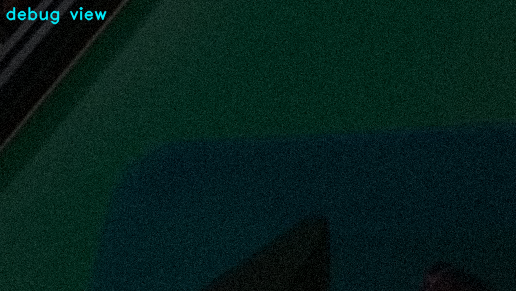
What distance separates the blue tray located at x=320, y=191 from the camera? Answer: 198 mm
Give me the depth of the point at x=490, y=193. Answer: 174 mm
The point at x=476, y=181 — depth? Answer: 171 mm
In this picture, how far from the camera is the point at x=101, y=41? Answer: 317 mm
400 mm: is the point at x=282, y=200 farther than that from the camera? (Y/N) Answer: N
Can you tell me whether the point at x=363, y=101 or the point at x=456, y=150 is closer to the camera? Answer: the point at x=456, y=150
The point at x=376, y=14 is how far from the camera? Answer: 248 mm
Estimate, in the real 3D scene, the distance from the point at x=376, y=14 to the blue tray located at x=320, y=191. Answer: 88 mm
